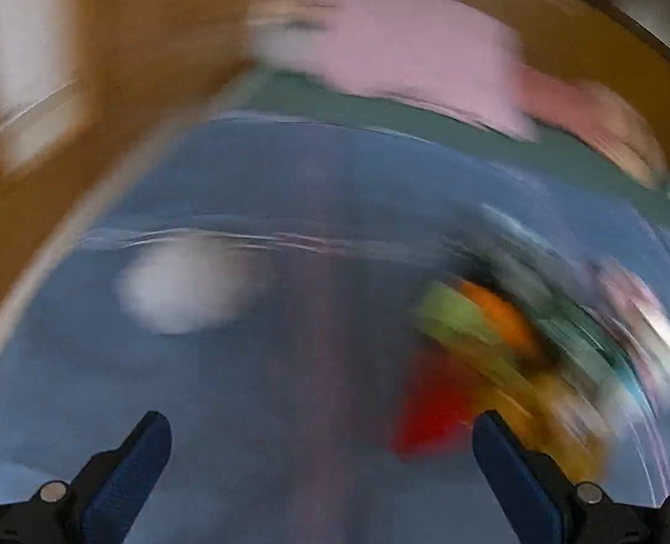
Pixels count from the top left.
Operator: From this vantage point, how far off is the spot at pixel 260,167?
A) 151.7 centimetres B) 23.1 centimetres C) 81.0 centimetres D) 43.3 centimetres
Robot: D)
Operator: I'd like to know which is nearer the camera: the spot at pixel 156,18 or the spot at pixel 8,326.
A) the spot at pixel 156,18 B) the spot at pixel 8,326
Robot: B)
Operator: What is the distance between the camera and the spot at pixel 540,229?
A) 27.6 centimetres B) 45.8 centimetres
Robot: B)
Operator: Does the spot at pixel 352,274 lie beyond 60 centimetres of the camera?
A) Yes B) No
Robot: B)
Operator: Depth difference? the spot at pixel 592,221 vs. the spot at pixel 16,233.
A) 61.4 centimetres B) 31.6 centimetres
Robot: B)
Operator: The spot at pixel 156,18 is how far from the spot at pixel 540,229?
A) 15.9 centimetres B) 36.4 centimetres C) 24.1 centimetres D) 55.2 centimetres
Robot: D)
